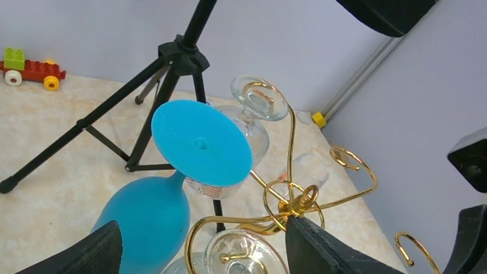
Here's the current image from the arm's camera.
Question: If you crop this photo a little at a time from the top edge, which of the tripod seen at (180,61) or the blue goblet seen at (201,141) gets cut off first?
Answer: the tripod

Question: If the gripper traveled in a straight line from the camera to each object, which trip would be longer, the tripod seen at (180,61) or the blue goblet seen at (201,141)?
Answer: the tripod

